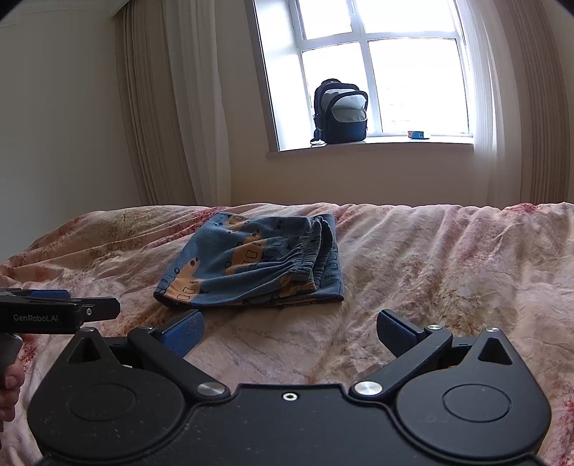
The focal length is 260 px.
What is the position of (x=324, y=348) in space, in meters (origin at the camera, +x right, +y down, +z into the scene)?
(0.031, 0.090, 0.225)

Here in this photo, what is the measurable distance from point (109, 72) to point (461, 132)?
3.08 metres

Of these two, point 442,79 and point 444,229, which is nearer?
point 444,229

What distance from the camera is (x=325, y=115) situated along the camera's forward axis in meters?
1.56

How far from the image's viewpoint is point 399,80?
5.675 feet

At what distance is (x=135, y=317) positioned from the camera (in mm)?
303

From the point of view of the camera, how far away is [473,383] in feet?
0.16

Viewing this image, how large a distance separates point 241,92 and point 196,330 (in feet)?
6.04

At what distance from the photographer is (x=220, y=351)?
0.24m

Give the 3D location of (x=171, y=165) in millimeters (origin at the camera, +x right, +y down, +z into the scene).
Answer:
(-951, -651, 1945)

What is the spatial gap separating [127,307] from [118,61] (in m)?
2.65

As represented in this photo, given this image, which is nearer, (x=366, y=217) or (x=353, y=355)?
(x=353, y=355)

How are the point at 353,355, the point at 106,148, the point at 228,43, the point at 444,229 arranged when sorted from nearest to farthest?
the point at 353,355, the point at 444,229, the point at 228,43, the point at 106,148

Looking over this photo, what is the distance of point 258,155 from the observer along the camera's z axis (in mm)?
1751

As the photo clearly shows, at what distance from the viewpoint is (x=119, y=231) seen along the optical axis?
1.829 ft

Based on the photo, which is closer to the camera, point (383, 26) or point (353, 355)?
point (353, 355)

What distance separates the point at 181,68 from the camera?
1553 mm

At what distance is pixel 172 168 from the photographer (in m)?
1.96

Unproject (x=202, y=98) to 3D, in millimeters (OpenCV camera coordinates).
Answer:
(-601, -1011, 1569)

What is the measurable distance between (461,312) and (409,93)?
2127mm

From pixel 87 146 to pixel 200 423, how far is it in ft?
8.01

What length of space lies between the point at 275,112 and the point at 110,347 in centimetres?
178.0

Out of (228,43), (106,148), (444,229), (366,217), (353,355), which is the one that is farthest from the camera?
(106,148)
